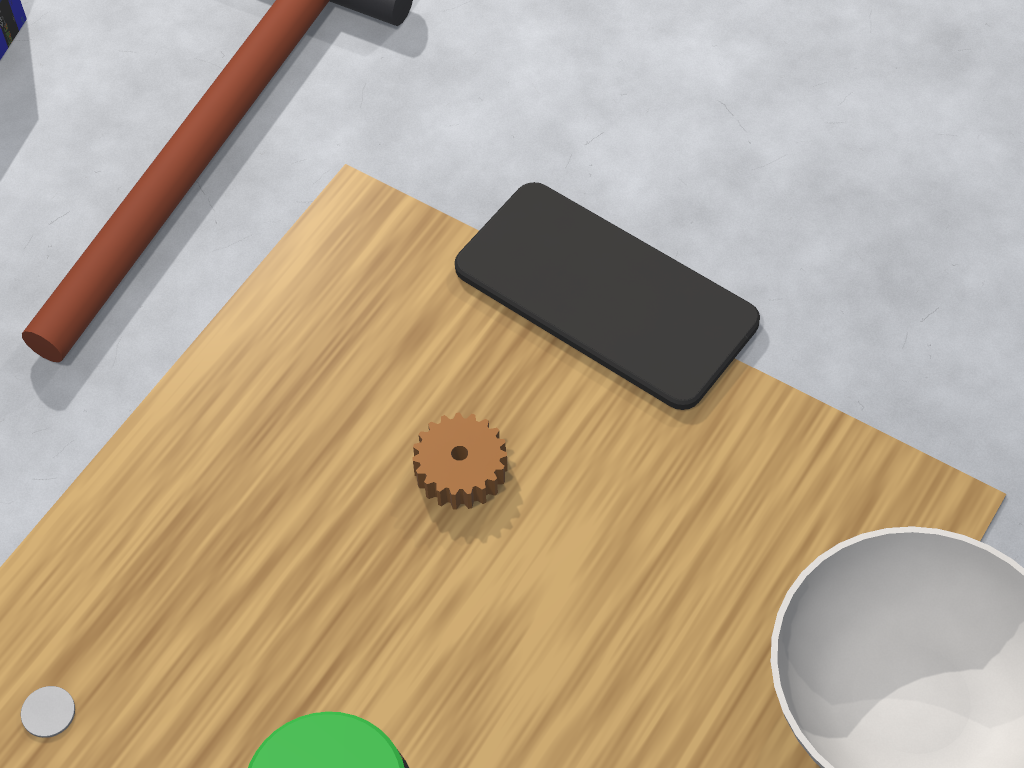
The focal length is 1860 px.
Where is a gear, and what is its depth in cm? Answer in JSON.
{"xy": [460, 461], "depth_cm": 92.7}
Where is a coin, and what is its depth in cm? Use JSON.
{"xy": [47, 711], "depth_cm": 87.5}
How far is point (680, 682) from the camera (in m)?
0.88
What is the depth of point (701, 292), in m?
0.99
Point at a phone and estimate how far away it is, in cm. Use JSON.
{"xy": [608, 295], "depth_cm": 98.7}
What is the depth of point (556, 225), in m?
1.01
